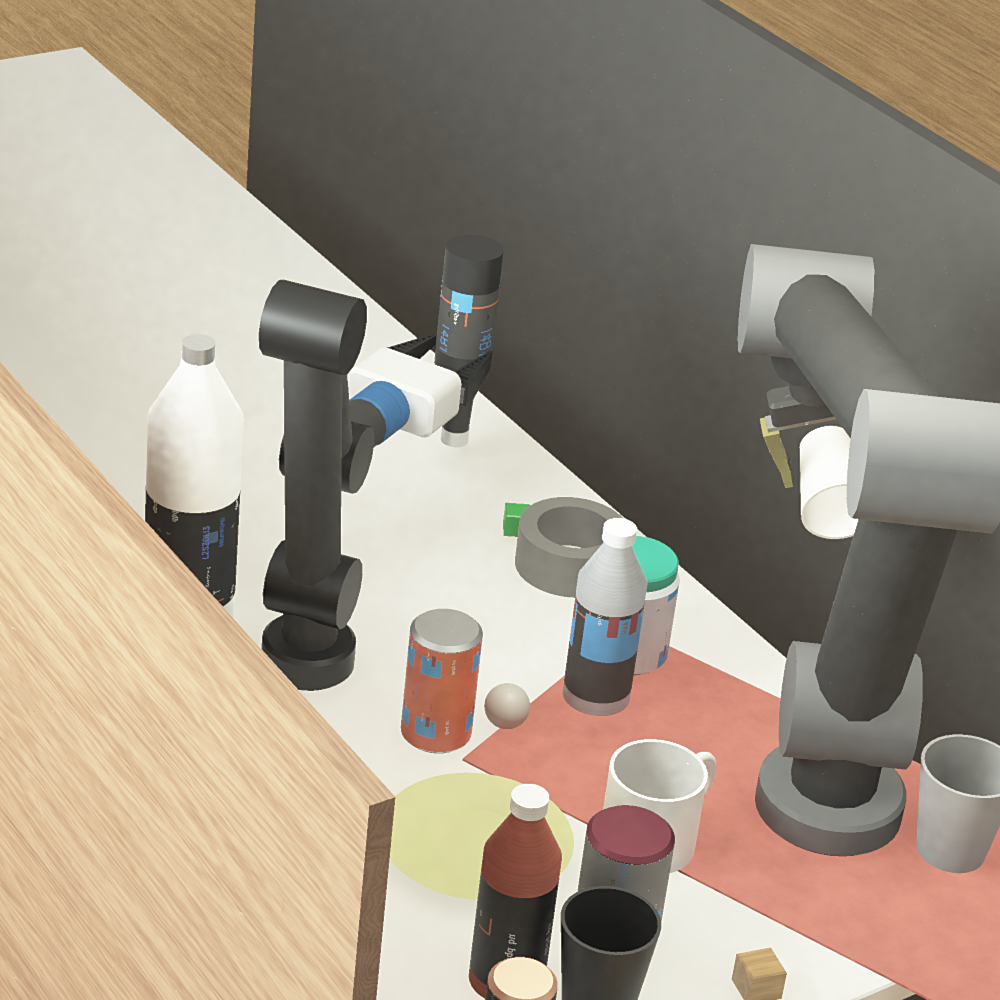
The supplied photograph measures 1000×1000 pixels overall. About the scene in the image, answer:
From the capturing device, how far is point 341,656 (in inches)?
97.70

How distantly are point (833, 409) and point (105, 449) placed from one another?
91.9cm

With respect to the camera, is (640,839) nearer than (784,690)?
Yes

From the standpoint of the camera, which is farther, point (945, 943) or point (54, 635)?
point (945, 943)

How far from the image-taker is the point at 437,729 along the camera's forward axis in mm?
2406

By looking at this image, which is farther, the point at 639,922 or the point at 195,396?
the point at 195,396

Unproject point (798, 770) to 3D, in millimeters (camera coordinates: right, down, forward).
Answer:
(267, 242, 2365)

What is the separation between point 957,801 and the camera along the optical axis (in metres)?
2.29

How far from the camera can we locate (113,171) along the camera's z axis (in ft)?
11.01

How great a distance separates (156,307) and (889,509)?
1.27 meters

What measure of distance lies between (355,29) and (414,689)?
1.44m

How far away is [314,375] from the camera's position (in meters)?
2.27

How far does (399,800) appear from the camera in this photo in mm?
2343

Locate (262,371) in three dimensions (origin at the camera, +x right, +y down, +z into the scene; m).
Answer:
(-0.267, -0.144, 2.973)

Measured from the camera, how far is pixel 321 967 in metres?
1.84

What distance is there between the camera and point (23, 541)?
214.0 centimetres

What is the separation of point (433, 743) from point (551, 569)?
0.30 metres
